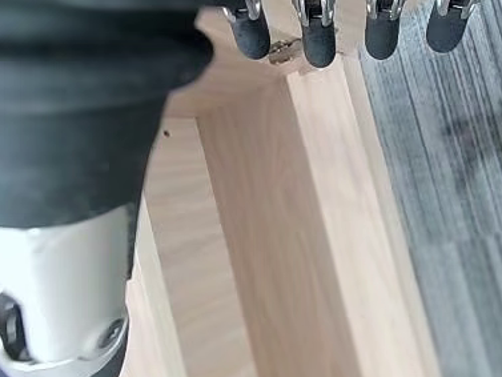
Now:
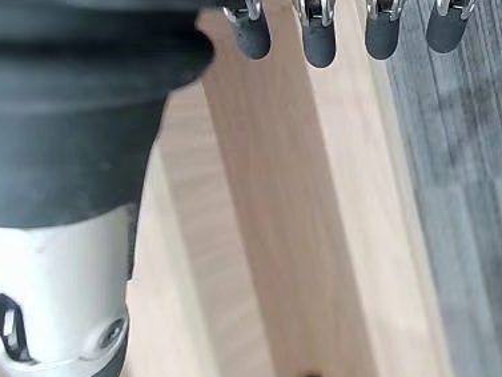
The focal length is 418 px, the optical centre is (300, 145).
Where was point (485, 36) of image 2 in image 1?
[467, 103]
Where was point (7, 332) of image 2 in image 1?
on the gripper
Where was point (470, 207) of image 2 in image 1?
[465, 265]
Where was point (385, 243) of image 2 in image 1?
[382, 304]
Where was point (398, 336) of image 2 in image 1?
out of view
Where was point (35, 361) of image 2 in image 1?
on the gripper
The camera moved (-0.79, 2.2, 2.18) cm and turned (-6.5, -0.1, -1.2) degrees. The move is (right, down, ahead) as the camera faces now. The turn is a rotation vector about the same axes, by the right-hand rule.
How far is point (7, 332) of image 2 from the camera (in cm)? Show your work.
Same point in image 1: it moves with the camera, so can't triangulate
Depth ≈ 5.1 cm
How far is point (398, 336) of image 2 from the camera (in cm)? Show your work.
Same point in image 1: out of view, so can't triangulate
Depth ≈ 65.8 cm
